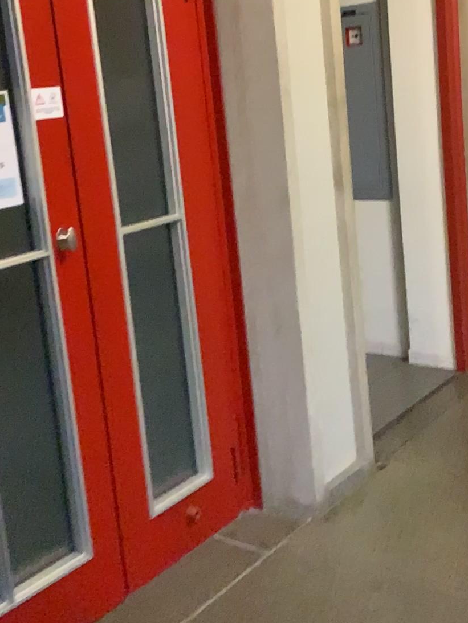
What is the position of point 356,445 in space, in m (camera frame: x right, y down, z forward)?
(0.45, 0.48, 3.35)

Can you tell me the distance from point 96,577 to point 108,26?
63.8 inches

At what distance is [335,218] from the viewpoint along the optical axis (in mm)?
3115

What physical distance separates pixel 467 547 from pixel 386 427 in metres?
0.99

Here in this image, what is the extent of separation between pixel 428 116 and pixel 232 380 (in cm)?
178

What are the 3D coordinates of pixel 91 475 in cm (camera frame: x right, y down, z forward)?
(-40, 46, 261)

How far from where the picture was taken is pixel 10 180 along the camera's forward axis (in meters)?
2.33

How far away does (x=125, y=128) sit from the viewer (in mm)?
3054

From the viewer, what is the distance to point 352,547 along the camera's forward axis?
2.92 m

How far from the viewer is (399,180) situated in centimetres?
432

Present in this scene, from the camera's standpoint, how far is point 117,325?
255 cm

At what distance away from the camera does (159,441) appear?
2978mm

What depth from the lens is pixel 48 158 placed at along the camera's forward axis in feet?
7.85

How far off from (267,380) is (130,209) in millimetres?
756

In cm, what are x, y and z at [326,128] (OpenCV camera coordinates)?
(32, -62, 304)

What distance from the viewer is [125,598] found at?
2735 millimetres
